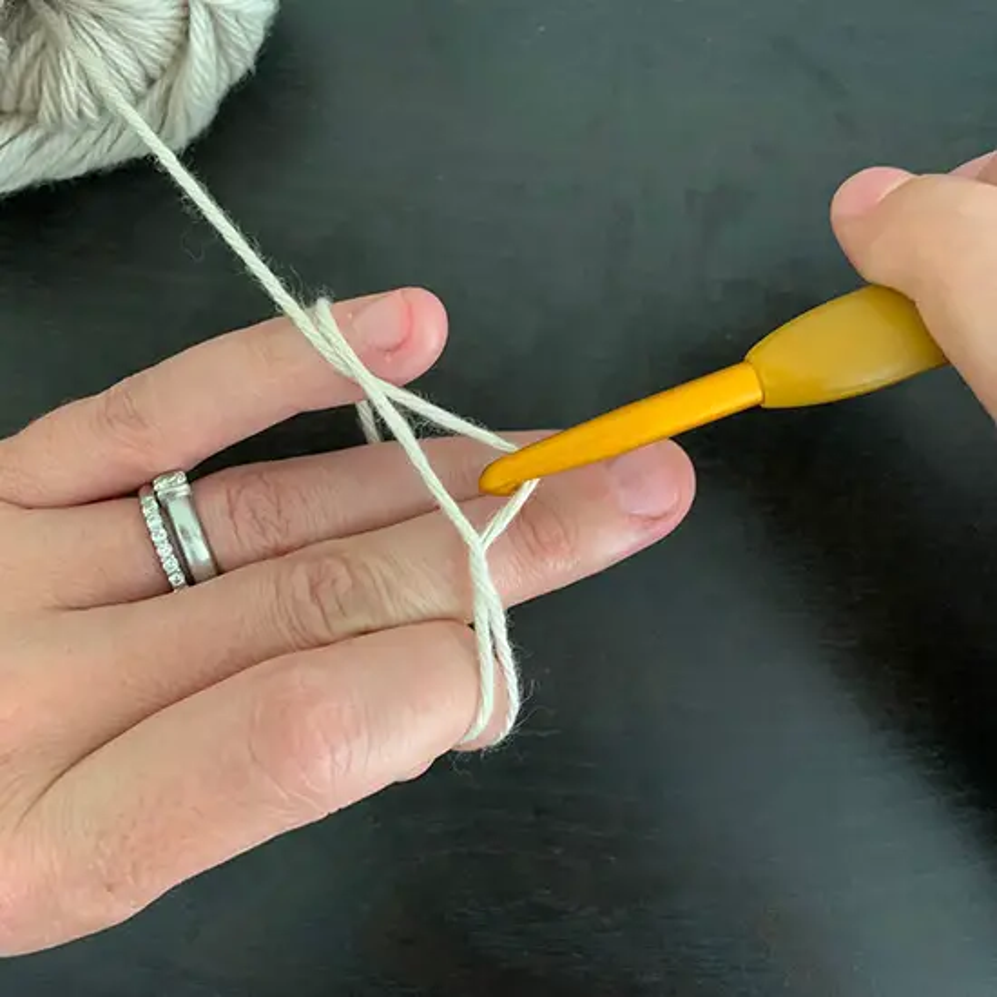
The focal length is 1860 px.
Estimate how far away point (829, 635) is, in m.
0.319
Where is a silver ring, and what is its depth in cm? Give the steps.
Pixel: (185, 526)
Endpoints: (167, 475), (205, 580)
Apparent size = √((205 - 167)² + (580 - 475)²) = 112 px
Physical size ≈ 1.9 cm
Distance from the camera = focal length · physical size / apparent size = 1860 · 1.9 / 112 = 31.6 cm
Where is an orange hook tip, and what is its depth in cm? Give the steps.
Pixel: (629, 428)
Endpoints: (481, 483), (756, 381)
Apparent size = √((756 - 481)² + (483 - 381)²) = 293 px
Physical size ≈ 4.2 cm
Distance from the camera = focal length · physical size / apparent size = 1860 · 4.2 / 293 = 26.7 cm
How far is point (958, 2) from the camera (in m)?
0.347
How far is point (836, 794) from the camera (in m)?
0.315
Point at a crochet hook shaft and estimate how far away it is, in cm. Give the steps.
Pixel: (764, 381)
Endpoints: (481, 483), (923, 323)
Apparent size = √((923 - 481)² + (483 - 323)²) = 470 px
Physical size ≈ 6.9 cm
Distance from the camera = focal length · physical size / apparent size = 1860 · 6.9 / 470 = 27.3 cm
